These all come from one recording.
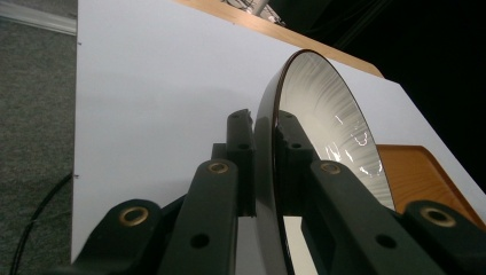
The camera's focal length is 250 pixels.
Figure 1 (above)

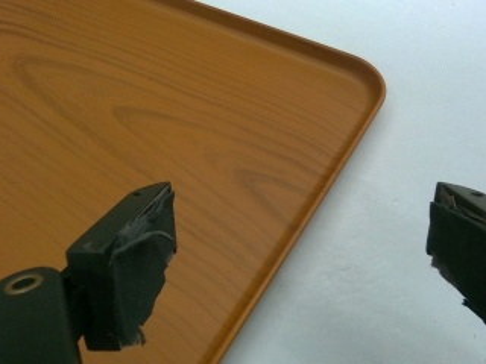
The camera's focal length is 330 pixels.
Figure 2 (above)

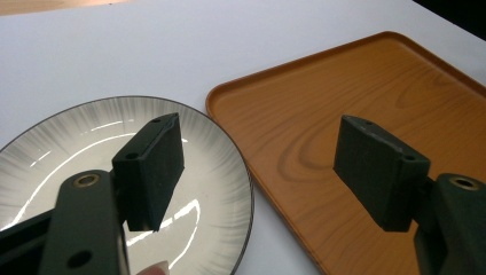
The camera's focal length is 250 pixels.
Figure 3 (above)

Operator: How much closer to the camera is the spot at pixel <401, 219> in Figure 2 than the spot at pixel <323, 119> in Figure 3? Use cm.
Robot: 11.3 cm.
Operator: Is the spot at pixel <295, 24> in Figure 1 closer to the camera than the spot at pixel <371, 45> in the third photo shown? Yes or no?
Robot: No.
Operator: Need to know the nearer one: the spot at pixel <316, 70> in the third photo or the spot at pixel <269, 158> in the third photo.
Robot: The spot at pixel <269, 158> in the third photo.
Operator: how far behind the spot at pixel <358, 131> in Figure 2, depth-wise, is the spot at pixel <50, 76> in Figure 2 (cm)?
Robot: 5.3 cm.
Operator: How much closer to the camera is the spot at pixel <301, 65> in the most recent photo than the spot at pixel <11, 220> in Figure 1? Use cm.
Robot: 30.4 cm.
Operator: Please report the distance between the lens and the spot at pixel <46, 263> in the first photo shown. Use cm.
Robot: 62.4 cm.
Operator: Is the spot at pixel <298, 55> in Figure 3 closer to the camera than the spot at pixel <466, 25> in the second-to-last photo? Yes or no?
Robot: No.
